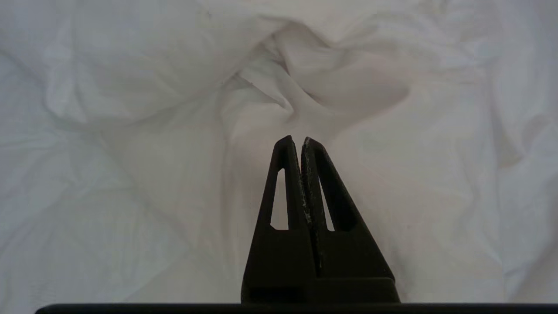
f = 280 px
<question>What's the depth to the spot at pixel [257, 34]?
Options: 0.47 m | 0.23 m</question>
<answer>0.23 m</answer>
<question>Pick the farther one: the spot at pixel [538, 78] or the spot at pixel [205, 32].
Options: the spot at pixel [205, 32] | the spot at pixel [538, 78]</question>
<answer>the spot at pixel [538, 78]</answer>
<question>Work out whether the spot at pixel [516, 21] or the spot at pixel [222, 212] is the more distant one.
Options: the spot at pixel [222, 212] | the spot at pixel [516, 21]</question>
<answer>the spot at pixel [516, 21]</answer>
